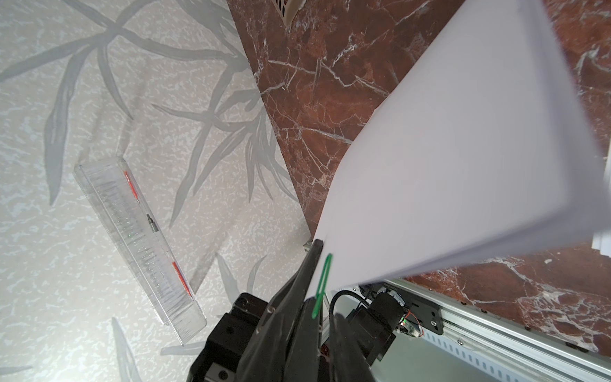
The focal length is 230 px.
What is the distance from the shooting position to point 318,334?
79 mm

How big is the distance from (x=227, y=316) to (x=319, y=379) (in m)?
0.138

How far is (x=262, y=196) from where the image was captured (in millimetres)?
680

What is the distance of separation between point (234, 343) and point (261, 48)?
0.510 meters

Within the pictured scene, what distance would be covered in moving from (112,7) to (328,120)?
18.41 inches

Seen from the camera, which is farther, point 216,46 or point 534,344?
point 216,46

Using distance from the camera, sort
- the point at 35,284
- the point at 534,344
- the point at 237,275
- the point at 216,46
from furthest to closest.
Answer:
the point at 237,275 > the point at 216,46 > the point at 35,284 > the point at 534,344

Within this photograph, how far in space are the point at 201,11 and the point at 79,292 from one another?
24.24 inches

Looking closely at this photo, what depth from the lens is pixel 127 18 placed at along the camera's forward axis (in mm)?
469

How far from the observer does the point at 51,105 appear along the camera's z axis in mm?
418

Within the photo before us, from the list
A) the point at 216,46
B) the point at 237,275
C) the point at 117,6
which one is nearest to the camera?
the point at 117,6

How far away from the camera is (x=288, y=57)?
0.453 meters

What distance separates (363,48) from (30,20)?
0.555m

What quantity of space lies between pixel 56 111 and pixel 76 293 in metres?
0.321

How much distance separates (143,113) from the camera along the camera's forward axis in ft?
1.632

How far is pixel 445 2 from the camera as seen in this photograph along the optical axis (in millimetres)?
248

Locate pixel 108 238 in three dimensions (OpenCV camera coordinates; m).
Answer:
(-0.400, 0.089, 0.479)

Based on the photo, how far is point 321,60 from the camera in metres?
0.399

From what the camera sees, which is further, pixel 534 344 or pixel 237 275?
pixel 237 275

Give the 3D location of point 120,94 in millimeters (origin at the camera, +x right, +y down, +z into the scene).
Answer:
(-372, -182, 473)

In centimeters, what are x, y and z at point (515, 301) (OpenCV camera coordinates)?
(29.9, 14.6, 33.2)

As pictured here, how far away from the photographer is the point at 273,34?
45.5cm

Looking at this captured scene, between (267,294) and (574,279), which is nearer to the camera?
(574,279)
